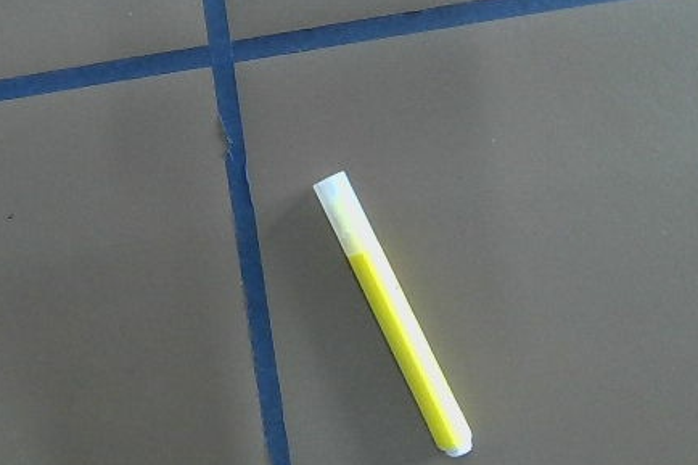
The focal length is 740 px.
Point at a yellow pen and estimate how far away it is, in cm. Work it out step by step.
Pixel: (394, 312)
Endpoints: (328, 177), (461, 454)
Apparent span = sqrt((461 - 328)^2 + (454 - 177)^2) = 307 px
Physical span ≈ 13.3 cm
Depth = focal length * physical span / apparent span = 740 * 13.3 / 307 = 32.1 cm
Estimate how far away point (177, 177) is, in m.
0.34
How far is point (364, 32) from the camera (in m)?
0.34
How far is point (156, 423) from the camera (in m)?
0.34
